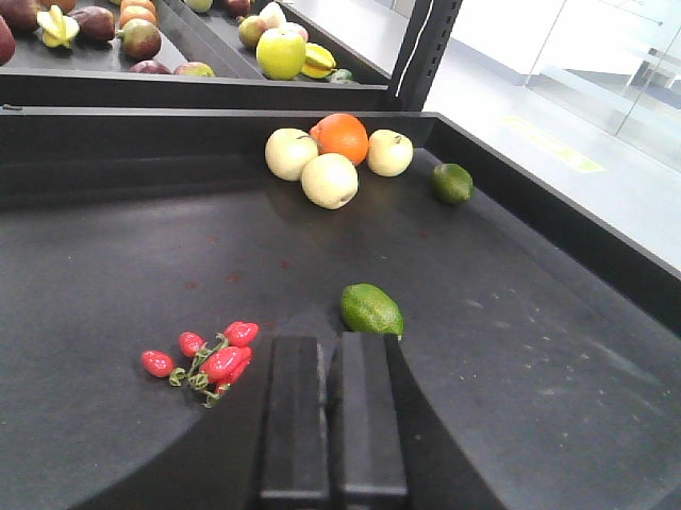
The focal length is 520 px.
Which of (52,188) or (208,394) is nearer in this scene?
(208,394)

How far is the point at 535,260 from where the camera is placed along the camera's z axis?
2.666 feet

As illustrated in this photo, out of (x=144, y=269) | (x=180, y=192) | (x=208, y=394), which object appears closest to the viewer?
(x=208, y=394)

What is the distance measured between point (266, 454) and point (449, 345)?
551mm

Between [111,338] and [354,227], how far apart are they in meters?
0.38

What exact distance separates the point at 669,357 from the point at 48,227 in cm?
78.7

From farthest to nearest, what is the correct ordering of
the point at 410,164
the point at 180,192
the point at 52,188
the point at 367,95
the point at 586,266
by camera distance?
the point at 367,95 → the point at 410,164 → the point at 586,266 → the point at 180,192 → the point at 52,188

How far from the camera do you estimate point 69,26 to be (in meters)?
0.99

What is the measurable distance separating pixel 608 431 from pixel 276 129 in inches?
24.51

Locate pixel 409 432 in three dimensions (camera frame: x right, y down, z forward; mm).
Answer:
(13, 33, 87)

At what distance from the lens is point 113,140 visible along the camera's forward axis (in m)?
0.74

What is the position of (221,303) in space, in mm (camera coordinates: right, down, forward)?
(-115, 79, 570)

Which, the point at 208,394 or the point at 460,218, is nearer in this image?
the point at 208,394

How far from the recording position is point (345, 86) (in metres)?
1.05

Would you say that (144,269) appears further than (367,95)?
No

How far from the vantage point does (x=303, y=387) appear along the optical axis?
0.318 ft

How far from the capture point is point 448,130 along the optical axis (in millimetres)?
1037

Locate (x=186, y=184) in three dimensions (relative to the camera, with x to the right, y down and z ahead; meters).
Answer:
(-0.201, -0.067, 0.749)

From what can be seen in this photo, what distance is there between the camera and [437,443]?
8.4 centimetres

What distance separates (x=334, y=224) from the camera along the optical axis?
29.87 inches

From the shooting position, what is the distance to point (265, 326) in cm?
55.6

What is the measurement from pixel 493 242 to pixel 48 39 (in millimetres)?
884

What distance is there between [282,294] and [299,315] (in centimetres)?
3.5
